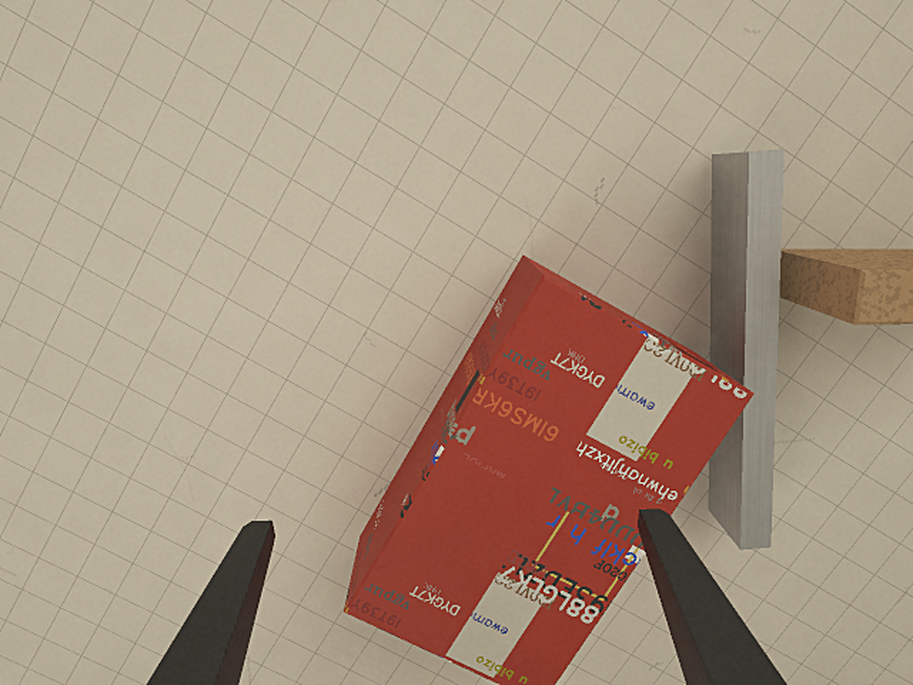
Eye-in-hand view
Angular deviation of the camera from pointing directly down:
14 deg
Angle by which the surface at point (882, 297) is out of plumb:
90 deg
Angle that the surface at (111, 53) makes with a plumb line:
90 deg
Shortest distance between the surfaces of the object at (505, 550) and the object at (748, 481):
0.4cm
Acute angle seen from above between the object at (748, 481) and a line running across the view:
86 deg
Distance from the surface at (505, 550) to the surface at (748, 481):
7.2cm
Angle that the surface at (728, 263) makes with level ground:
90 deg
